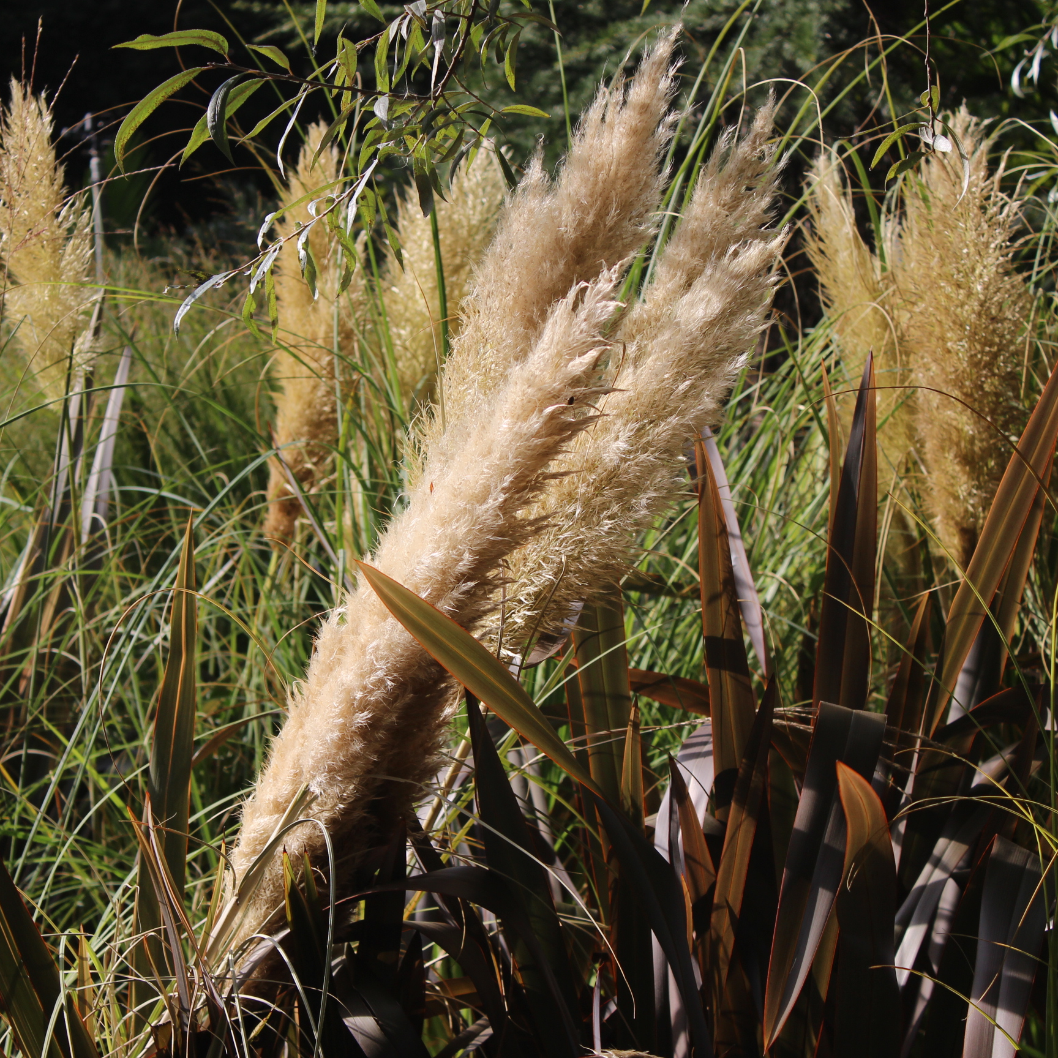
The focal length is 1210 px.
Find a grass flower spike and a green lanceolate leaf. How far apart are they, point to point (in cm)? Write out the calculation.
Grass flower spike: at (40, 245), depth ≈ 165.8 cm
Green lanceolate leaf: at (1008, 519), depth ≈ 116.1 cm
Gap across the image ≈ 113.5 cm
Depth gap = 165.8 − 116.1 = 49.7 cm
Total distance = √(gap across the image² + depth gap²) = √(113.5² + 49.7²) = 123.9 cm
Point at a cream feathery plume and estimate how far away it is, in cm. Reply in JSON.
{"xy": [457, 573], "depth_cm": 88.5}
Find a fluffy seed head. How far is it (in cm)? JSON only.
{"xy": [962, 330], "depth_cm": 136.9}
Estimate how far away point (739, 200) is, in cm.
102.0
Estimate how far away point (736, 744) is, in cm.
114.6
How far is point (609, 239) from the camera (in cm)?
103.9
